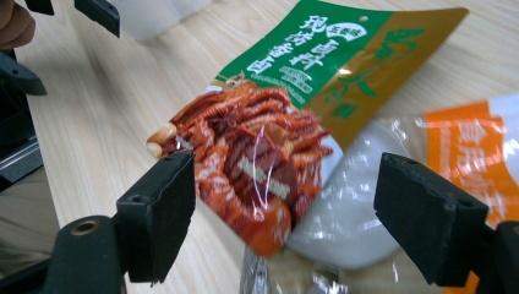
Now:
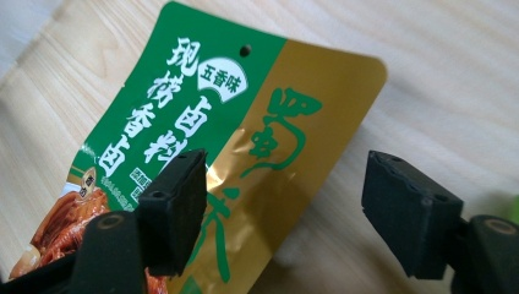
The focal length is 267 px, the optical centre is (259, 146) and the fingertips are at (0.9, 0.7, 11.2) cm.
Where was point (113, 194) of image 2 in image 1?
[264, 80]
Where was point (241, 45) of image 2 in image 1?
[360, 16]
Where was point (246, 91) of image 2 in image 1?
[366, 35]
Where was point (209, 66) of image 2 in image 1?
[335, 26]
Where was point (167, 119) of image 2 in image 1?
[303, 49]
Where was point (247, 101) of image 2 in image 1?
[367, 38]
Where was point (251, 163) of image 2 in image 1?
[375, 61]
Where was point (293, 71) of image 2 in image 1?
[401, 22]
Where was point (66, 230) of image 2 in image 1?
[211, 107]
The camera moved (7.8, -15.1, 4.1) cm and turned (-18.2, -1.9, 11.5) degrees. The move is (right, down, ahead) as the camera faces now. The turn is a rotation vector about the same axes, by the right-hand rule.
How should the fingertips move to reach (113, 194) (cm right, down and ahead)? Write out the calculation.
In image 1: (264, 80)
Lens distortion: small
Without the rotation = (264, 80) rotated by (18.2, 1.9, -11.5) degrees = (250, -21)
Shift in y = -21 - 194 = -215 px
Pixels from centre = -21 - 146 = -167 px
Depth = (focal length * move down - pixels from centre * move ahead) / shift = (267 * (-15.1) - (-167) * 4.1) / (-215) = (-4031.7 - (-684.7)) / (-215) = -3347 / (-215) = 15.6 cm
Right of the camera = (x - centre x) * depth / focal length = (113 - 259) * 15.6 / 267 = -8.5 cm
Down from the camera = (y - centre y) * depth / focal length = (194 - 146) * 15.6 / 267 = 2.8 cm
From the fingertips = (right, down, depth) - fingertips = (-8.5, 2.8, 15.6) - (0.9, 0.7, 11.2) = (-9.4, 2.1, 4.4) cm
Would closing now pinch that exact spot? no
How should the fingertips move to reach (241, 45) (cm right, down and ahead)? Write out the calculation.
In image 1: (360, 16)
Lens distortion: small
Without the rotation = (360, 16) rotated by (18.2, 1.9, -11.5) degrees = (353, -143)
Shift in y = -143 - 45 = -188 px
Pixels from centre = -143 - 146 = -289 px
Depth = (focal length * move down - pixels from centre * move ahead) / shift = (267 * (-15.1) - (-289) * 4.1) / (-188) = (-4031.7 - (-1184.9)) / (-188) = -2846.8 / (-188) = 15.1 cm
Right of the camera = (x - centre x) * depth / focal length = (241 - 259) * 15.1 / 267 = -1.0 cm
Down from the camera = (y - centre y) * depth / focal length = (45 - 146) * 15.1 / 267 = -5.7 cm
From the fingertips = (right, down, depth) - fingertips = (-1.0, -5.7, 15.1) - (0.9, 0.7, 11.2) = (-1.9, -6.4, 3.9) cm
Would closing now pinch that exact spot? no
